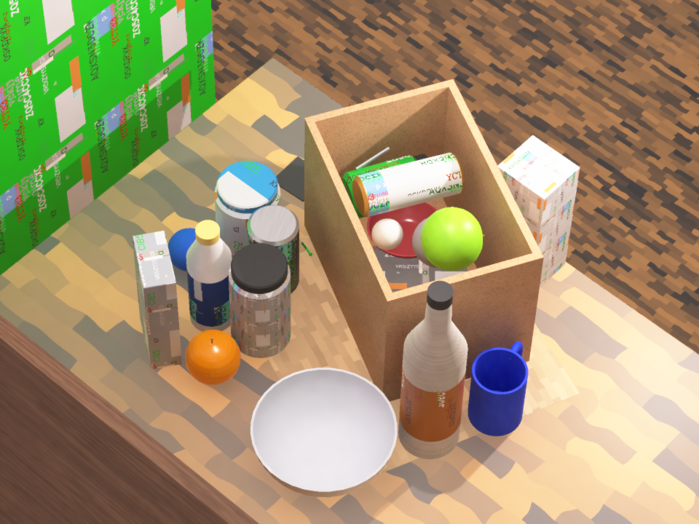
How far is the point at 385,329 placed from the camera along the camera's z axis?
2.809m

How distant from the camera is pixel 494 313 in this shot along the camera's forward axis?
2.862 m

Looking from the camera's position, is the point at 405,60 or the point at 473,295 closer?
the point at 473,295

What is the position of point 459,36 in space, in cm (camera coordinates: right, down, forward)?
(21.1, -43.1, 446.4)

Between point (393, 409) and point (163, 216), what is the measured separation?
429 millimetres

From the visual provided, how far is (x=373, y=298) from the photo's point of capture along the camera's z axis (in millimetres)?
2829

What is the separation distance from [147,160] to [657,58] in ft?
5.103

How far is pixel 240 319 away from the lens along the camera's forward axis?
2.913 m

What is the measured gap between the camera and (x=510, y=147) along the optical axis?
4.301 metres

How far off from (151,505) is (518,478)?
2.086ft

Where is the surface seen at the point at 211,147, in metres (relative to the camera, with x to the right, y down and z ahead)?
(-0.188, -0.156, 3.182)

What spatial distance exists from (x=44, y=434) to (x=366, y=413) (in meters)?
0.538

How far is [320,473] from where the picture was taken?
286.8cm

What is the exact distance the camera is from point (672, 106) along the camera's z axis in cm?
436.7

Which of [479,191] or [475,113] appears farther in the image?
[475,113]

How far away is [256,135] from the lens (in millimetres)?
3196
